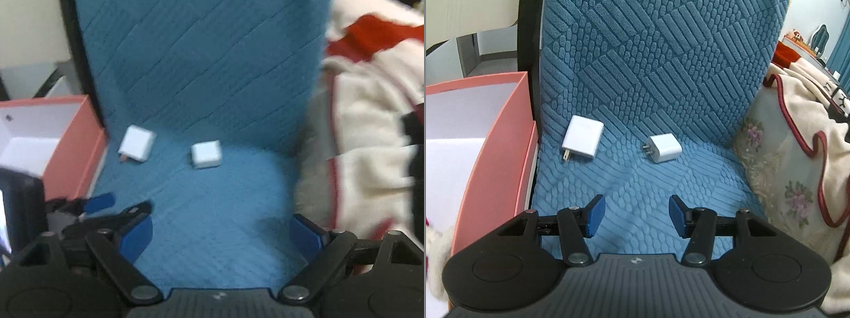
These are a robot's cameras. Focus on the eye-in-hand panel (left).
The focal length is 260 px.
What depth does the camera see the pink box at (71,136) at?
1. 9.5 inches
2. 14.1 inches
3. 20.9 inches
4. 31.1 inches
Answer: 2
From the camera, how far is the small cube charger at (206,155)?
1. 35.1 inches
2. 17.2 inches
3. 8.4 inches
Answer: 2
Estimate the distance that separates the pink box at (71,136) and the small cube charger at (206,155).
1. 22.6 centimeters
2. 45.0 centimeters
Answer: 1
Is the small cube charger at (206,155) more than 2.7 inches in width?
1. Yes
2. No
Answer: 2
